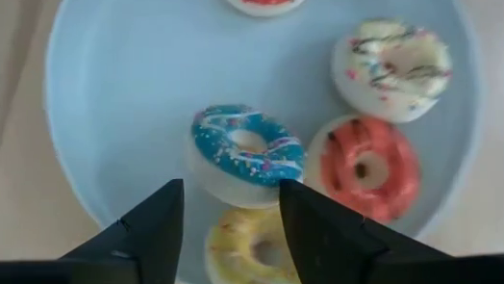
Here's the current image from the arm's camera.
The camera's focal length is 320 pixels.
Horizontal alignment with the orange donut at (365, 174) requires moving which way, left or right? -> Right, judging by the image.
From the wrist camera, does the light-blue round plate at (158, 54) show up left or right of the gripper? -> Easy: left.
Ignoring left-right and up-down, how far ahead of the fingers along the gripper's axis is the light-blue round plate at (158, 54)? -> 6.6 centimeters.
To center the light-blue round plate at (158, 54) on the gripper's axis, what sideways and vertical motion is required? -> Move the gripper 3.6 centimeters to the left and 4.2 centimeters up.
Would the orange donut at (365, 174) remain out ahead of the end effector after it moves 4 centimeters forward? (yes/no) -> no
